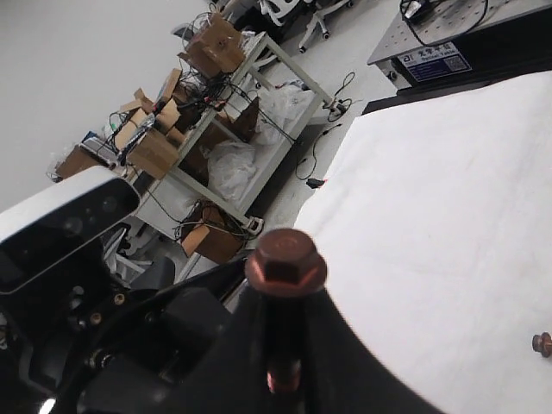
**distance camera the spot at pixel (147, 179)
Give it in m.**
The camera is 2.579m from the spot at pixel (147, 179).

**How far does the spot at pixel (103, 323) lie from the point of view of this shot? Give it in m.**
About 0.166m from the camera.

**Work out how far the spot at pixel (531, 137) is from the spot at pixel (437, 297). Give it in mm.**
About 215mm apart.

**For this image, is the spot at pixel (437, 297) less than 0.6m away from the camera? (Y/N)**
Y

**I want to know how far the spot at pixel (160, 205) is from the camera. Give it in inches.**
Depth: 116.2in.

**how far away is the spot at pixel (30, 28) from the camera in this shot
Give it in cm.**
338.8cm from the camera.

